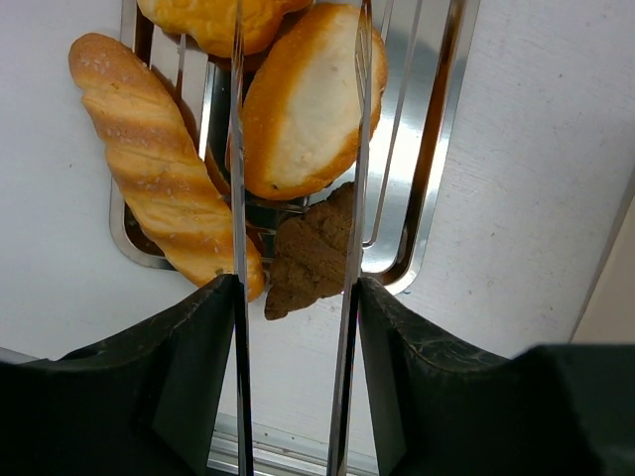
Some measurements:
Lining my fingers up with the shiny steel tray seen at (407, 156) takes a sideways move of 8.4 cm right.
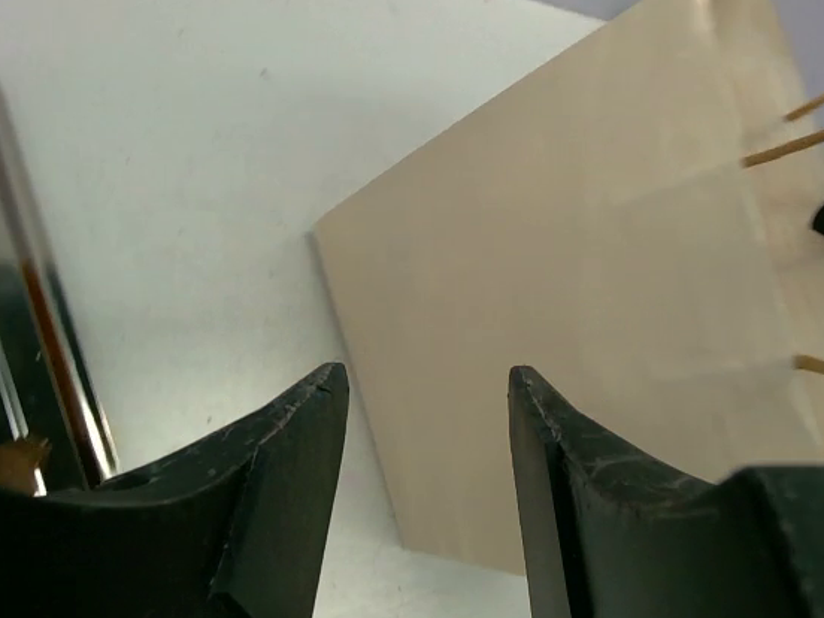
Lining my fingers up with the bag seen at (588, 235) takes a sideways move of 6.8 cm right.
